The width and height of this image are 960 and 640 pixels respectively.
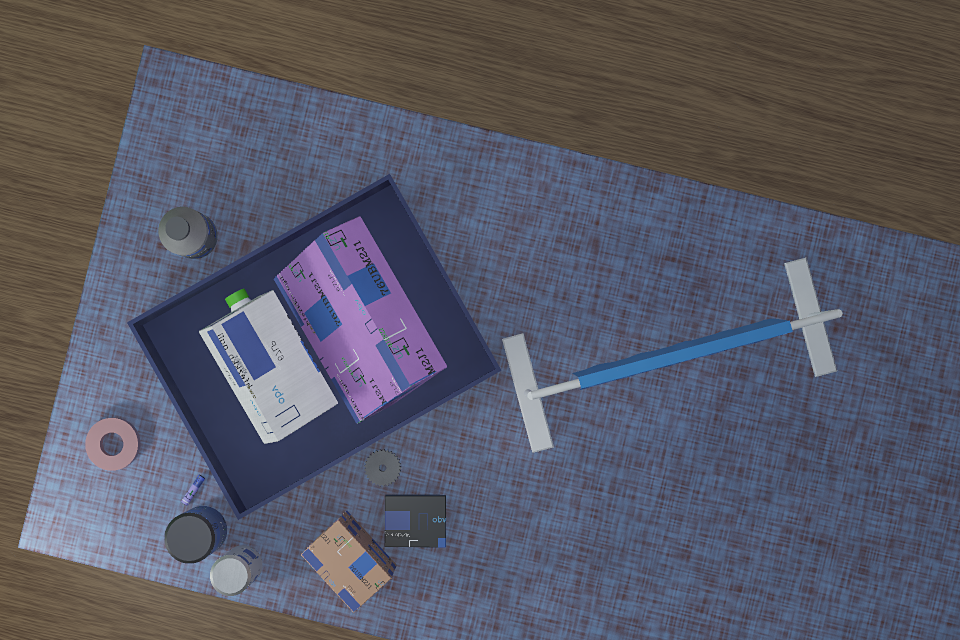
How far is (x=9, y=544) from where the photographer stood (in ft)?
11.29

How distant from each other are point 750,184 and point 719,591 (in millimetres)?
1150

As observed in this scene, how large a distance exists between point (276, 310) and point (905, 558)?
914mm

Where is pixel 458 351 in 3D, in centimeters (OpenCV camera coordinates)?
(-2.9, 4.3, 251.1)

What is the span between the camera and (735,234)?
2517mm

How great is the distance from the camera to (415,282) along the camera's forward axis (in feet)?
8.25

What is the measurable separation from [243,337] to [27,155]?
1262mm

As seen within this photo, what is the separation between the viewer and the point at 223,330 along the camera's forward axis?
2.36m

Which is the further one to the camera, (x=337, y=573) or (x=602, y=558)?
(x=602, y=558)

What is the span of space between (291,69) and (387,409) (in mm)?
1144

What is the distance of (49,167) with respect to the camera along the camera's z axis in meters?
3.46

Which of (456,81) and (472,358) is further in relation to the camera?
(456,81)

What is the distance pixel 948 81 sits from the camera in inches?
136.20

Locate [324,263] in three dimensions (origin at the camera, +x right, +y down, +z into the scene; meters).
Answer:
(-0.199, -0.072, 2.362)

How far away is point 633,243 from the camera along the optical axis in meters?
2.52

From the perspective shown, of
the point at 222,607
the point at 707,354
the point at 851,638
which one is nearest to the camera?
the point at 707,354

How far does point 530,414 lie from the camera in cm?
250.0

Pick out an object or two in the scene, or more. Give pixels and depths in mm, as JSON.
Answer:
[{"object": "box", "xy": [350, 561], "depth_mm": 2353}]
